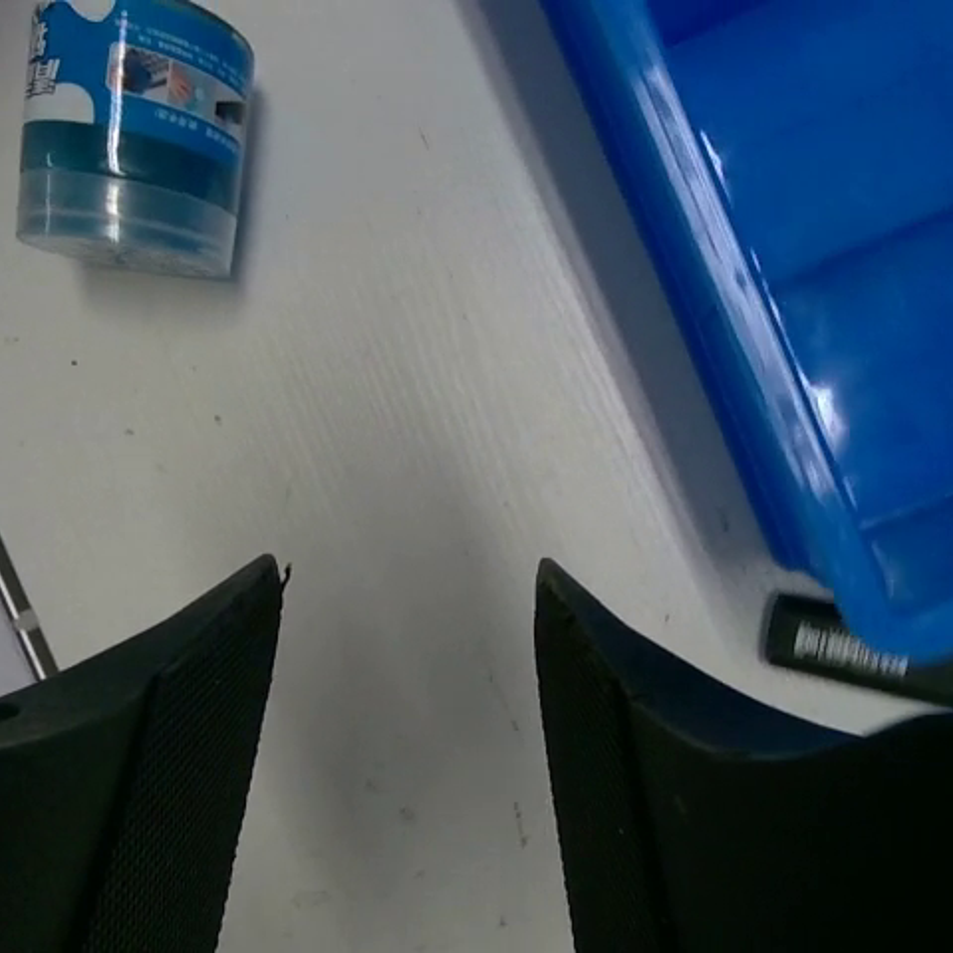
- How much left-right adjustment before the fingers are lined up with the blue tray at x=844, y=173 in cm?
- 12.8 cm to the right
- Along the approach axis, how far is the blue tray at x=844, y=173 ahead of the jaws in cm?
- Approximately 13.8 cm
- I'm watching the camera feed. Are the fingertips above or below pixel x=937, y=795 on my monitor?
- Above
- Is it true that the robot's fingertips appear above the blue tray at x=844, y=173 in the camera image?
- No
